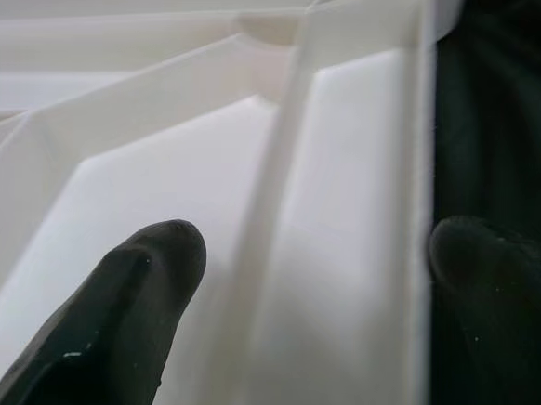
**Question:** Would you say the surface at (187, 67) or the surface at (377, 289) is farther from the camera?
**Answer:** The surface at (187, 67)

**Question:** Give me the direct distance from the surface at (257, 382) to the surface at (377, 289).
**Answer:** About 0.044 m

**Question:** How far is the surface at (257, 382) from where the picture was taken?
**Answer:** About 0.104 m

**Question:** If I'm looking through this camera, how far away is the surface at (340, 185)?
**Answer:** About 0.139 m

